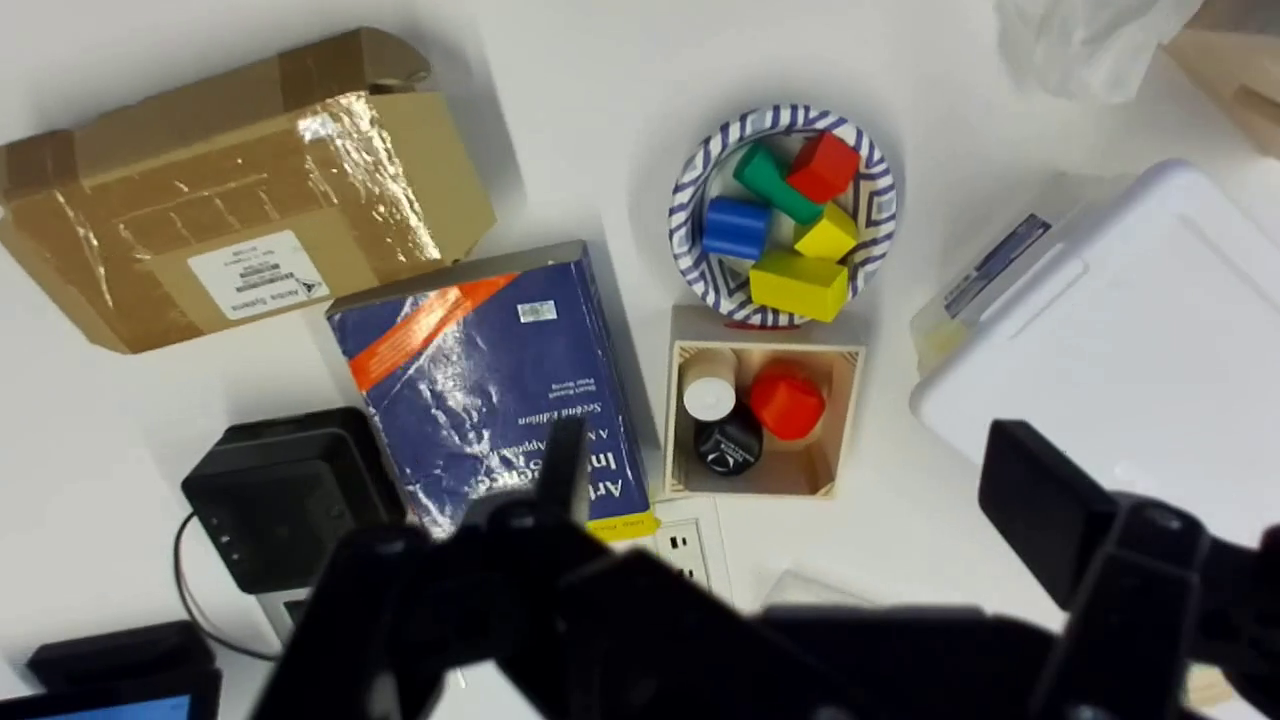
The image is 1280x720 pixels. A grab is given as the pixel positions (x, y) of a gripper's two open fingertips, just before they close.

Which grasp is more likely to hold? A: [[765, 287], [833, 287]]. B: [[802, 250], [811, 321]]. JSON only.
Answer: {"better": "B", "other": "finger_hits_object"}

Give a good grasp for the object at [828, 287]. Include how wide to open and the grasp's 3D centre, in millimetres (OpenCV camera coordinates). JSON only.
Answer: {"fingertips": [[805, 327], [814, 243]], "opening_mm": 66, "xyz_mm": [113, -52, 503]}

